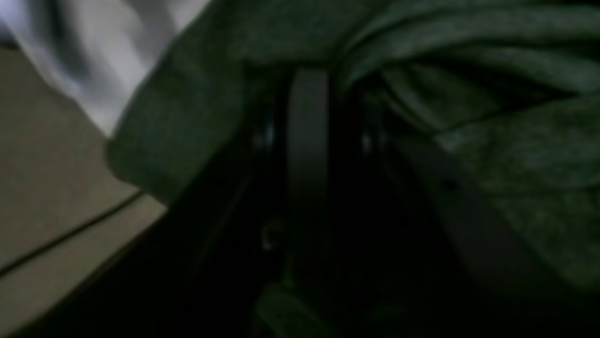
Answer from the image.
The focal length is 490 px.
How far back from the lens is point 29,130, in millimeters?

1196 mm

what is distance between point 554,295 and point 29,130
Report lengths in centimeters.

132.4 cm

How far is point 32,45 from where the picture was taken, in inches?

9.0 in

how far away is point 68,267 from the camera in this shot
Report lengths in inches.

49.5 in

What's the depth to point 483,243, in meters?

0.068 m

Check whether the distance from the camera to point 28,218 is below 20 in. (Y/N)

N

